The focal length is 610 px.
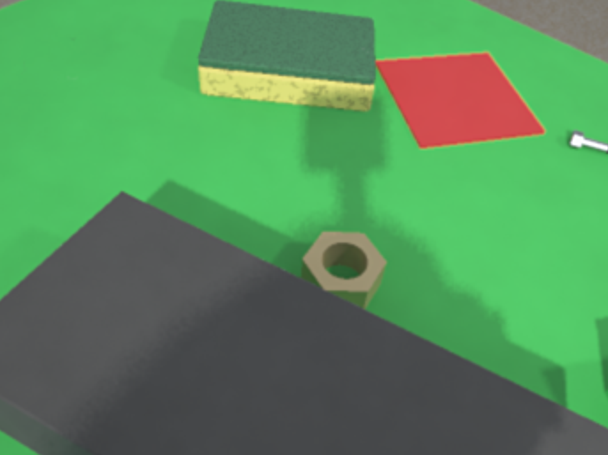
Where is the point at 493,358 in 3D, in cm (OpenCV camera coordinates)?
(8.2, 5.7, 25.8)

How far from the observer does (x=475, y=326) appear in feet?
0.880

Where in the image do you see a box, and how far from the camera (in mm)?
[273,406], 188 mm

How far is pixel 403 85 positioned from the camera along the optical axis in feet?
1.234

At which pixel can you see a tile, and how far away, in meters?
(456,100), 0.371 meters

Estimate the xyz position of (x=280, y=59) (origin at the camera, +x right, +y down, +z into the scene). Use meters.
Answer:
(-0.013, -0.095, 0.346)

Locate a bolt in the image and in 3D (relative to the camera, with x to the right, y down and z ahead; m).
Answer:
(603, 147), at (0.176, -0.047, 0.346)

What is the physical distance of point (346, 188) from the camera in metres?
0.319

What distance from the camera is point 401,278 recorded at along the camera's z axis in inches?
11.14

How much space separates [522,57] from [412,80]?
9.3 centimetres

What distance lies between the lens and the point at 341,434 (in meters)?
0.184

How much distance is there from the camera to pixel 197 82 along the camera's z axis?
36.8cm

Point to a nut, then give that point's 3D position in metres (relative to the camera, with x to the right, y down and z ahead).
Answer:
[350,257], at (0.021, 0.014, 0.280)

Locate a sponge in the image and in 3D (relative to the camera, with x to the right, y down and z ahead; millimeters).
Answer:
[288,55], at (-9, -98, 349)

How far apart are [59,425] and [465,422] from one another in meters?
0.121

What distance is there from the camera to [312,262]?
10.42 inches

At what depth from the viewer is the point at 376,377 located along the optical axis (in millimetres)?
196

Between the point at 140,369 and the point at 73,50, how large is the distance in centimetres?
25.4
